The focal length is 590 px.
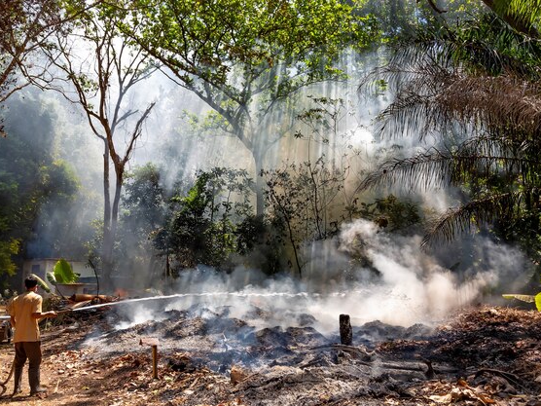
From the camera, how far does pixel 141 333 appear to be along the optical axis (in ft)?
41.6

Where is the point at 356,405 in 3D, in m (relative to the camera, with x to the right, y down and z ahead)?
(0.84, 1.97, 5.71)

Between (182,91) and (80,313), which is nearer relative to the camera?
(80,313)

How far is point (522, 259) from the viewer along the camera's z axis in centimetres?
1576

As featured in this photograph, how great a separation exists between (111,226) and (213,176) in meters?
5.13

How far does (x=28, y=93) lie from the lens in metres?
37.4

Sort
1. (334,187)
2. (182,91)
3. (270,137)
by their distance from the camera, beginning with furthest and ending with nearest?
(182,91) > (270,137) > (334,187)

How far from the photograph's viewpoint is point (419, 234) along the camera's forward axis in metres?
18.1

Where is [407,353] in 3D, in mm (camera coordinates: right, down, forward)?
(2097, 2313, 8991)

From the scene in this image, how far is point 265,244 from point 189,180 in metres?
10.5

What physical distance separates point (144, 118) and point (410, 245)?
37.8ft

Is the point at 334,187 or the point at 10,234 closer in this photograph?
the point at 334,187

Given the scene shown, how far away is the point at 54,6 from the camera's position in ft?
35.5

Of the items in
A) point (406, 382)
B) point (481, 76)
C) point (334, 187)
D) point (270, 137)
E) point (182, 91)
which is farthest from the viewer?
point (182, 91)

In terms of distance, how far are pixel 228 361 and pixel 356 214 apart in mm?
11839

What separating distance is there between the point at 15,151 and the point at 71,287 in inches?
693

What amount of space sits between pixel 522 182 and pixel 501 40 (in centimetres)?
272

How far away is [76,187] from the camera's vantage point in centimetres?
3615

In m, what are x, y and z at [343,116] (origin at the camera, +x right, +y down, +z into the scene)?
(2.89, -3.41, 23.09)

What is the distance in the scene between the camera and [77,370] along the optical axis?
9.93m

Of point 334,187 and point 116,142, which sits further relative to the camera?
point 116,142

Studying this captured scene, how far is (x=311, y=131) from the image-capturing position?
24600mm

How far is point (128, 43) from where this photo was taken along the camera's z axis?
728 inches
